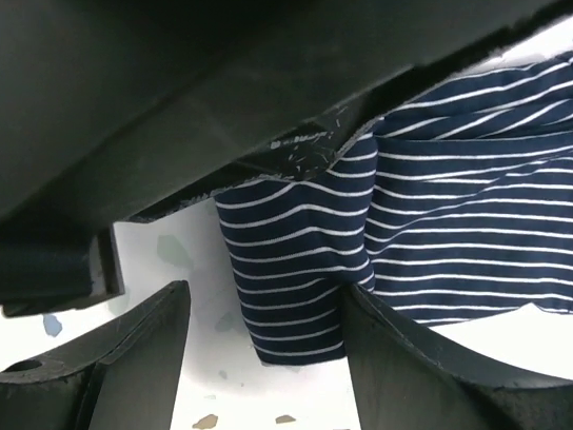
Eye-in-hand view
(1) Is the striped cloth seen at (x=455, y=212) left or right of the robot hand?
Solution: right
